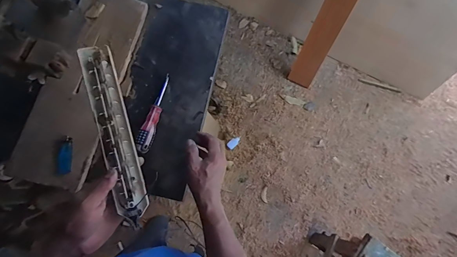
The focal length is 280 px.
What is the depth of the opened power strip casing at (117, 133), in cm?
43.9
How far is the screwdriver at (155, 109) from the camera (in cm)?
64.7
